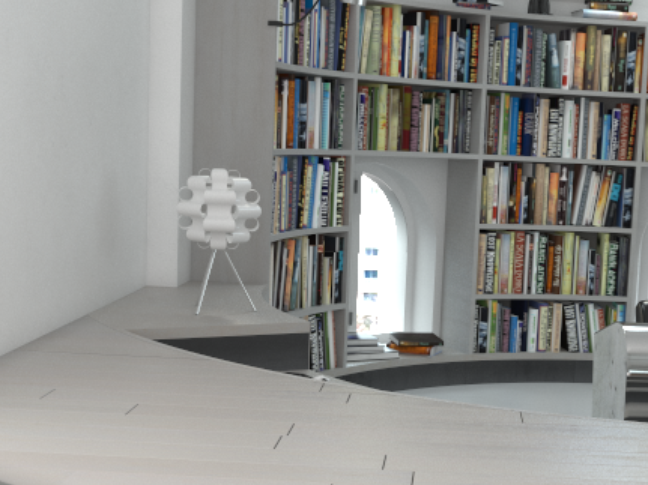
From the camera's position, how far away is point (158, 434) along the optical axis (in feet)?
9.84

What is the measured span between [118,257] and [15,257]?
1184mm

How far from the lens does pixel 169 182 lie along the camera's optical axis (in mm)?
5639

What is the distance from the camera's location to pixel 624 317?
7527mm

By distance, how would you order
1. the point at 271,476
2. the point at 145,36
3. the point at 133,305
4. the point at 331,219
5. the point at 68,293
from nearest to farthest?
1. the point at 271,476
2. the point at 68,293
3. the point at 133,305
4. the point at 145,36
5. the point at 331,219

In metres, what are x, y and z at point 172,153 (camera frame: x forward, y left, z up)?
(5.63, 0.62, 0.36)

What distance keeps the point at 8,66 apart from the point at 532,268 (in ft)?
13.7

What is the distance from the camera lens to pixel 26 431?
9.83ft

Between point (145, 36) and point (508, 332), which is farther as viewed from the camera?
point (508, 332)

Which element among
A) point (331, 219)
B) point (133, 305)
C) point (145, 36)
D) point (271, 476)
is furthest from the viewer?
point (331, 219)

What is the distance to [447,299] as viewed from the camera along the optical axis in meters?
7.59

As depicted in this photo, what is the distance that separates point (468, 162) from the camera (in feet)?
24.2

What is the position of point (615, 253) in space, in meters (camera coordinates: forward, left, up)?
(7.49, -1.66, -0.06)

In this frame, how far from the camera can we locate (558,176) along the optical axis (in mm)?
7457

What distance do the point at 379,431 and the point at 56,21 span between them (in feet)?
6.38

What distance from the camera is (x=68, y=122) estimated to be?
4.51 m

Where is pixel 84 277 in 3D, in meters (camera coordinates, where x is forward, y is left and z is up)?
(4.76, 0.83, -0.12)

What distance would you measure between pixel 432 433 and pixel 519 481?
440 mm

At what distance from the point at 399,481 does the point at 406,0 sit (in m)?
4.61

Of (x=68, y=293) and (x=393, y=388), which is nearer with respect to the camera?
(x=68, y=293)

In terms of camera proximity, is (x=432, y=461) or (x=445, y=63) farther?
(x=445, y=63)

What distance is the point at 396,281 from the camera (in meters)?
17.9

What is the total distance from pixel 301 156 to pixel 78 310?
76.7 inches
